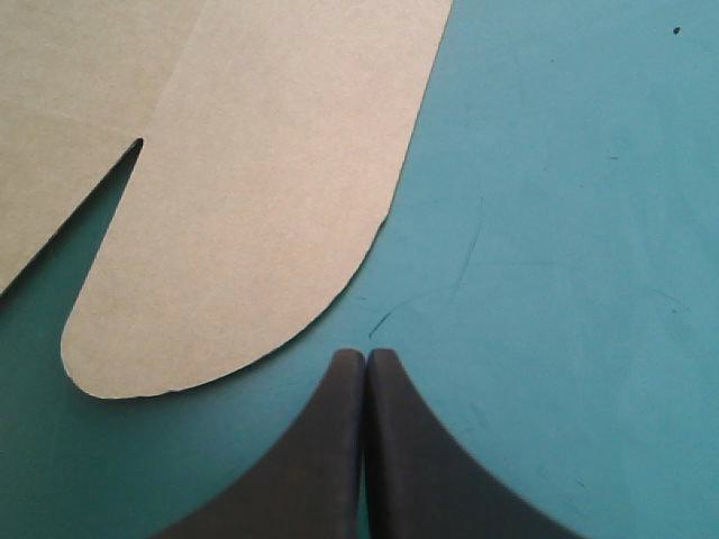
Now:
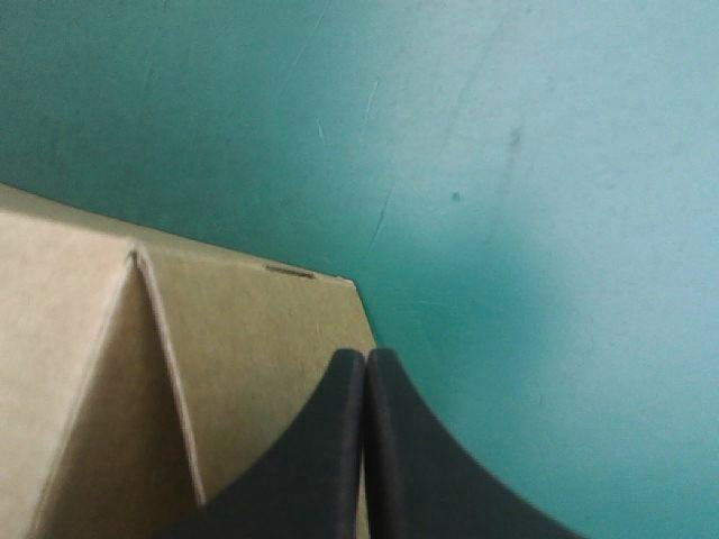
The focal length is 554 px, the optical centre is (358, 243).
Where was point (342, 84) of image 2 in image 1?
out of view
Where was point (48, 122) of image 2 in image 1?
out of view
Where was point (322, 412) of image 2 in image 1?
on the gripper
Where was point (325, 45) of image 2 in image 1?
out of view
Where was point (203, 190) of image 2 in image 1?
out of view
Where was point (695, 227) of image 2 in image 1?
out of view
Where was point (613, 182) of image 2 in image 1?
out of view
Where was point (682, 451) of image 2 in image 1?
out of view
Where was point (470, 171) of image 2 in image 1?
out of view
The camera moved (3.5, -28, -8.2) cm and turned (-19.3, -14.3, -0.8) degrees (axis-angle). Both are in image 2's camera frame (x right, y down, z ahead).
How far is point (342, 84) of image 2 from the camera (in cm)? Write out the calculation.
Same point in image 1: out of view, so can't triangulate
Depth by eye ~ 27.7 cm
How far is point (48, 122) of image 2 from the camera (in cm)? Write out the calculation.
Same point in image 1: out of view, so can't triangulate
Depth by eye ~ 31.4 cm
